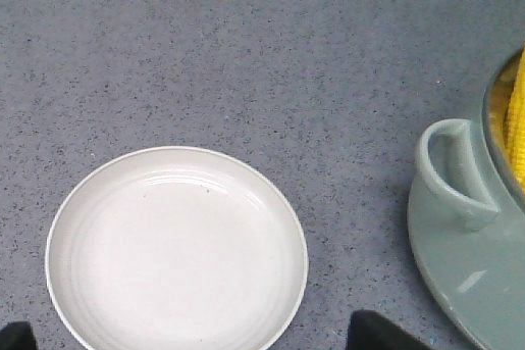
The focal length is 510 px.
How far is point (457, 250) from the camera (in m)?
0.337
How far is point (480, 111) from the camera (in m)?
0.323
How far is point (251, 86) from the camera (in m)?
0.517
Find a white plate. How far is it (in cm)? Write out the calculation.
Location: (177, 259)
Edge pixels: (46, 263), (307, 263)
Span in pixels = 307 - 46 = 261 px
True span: about 19.2 cm
Distance = focal length * true span / span in pixels = 510 * 19.2 / 261 = 37.5 cm
